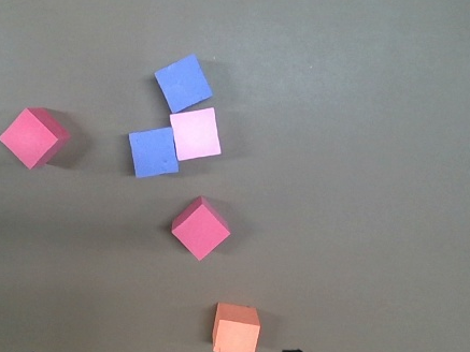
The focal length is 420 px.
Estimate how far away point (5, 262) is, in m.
0.661
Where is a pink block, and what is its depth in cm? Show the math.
Location: (36, 136)
Edge pixels: (16, 155), (53, 118)
Size in pixels = sqrt((53 - 16)**2 + (155 - 118)**2) = 52 px
Actual size ~ 7.4 cm
Depth = focal length * actual size / size in pixels = 420 * 7.4 / 52 = 59.8 cm
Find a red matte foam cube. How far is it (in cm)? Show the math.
Location: (236, 322)
Edge pixels: (214, 327), (258, 335)
Size in pixels = sqrt((258 - 214)**2 + (335 - 327)**2) = 45 px
Actual size ~ 6.6 cm
Depth = focal length * actual size / size in pixels = 420 * 6.6 / 45 = 61.6 cm
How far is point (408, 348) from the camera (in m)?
0.682
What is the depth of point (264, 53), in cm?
58.1
